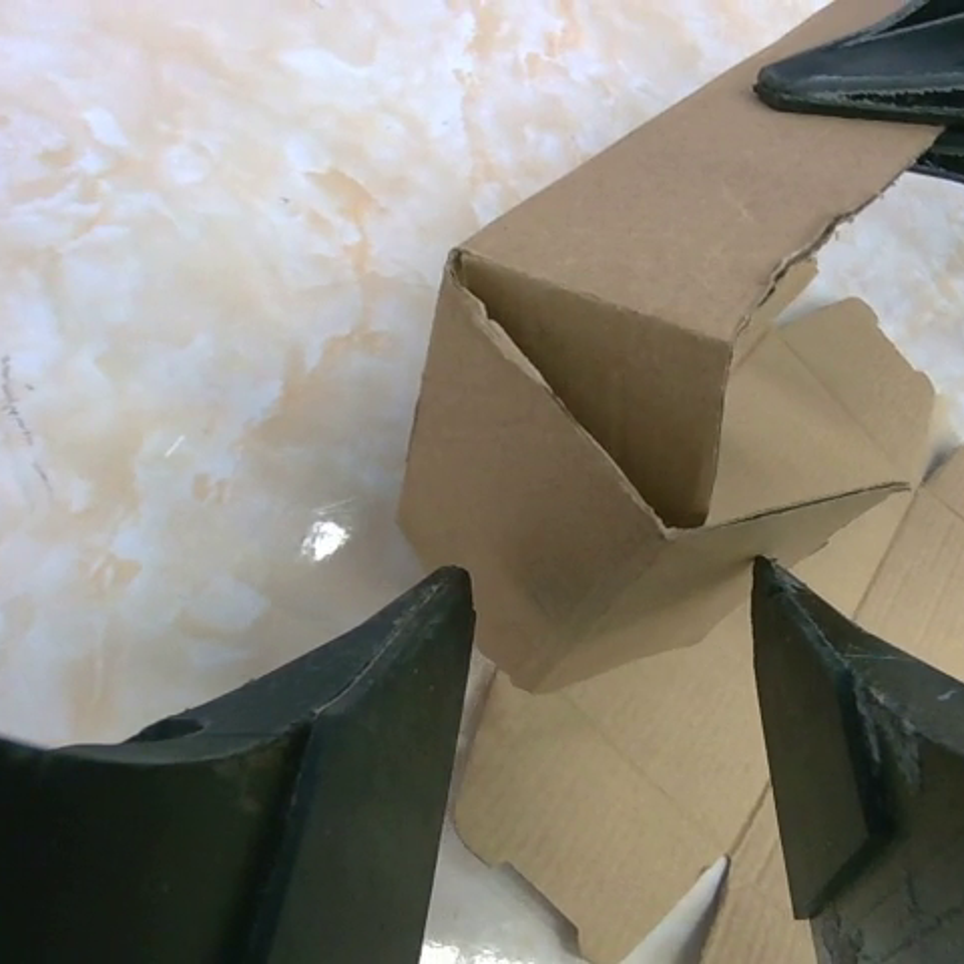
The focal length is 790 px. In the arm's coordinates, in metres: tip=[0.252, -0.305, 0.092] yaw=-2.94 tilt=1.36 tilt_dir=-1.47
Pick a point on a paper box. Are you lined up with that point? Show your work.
Paper box: at (621, 440)
Going straight down, the gripper lands at: (607, 584)
Offset right in the picture ≈ -0.016 m
Offset up in the picture ≈ 0.007 m
Picture right, in the arm's axes = (cos(yaw), sin(yaw)) = (cos(-2.94), sin(-2.94)) = (-0.980, -0.200)
Picture up, in the arm's axes = (-sin(yaw), cos(yaw)) = (0.200, -0.980)
Move = offset right * picture right + offset up * picture up = -0.016 * (-0.980, -0.200) + 0.007 * (0.200, -0.980) = (0.017, -0.004) m
Goal = tip + move = (0.252, -0.305) + (0.017, -0.004) = (0.269, -0.309) m
Distance to move = sqrt(0.017^2 + (-0.004)^2) = 0.017 m
Lined up (within 0.02 m)? 0.017 < 0.02, so yes
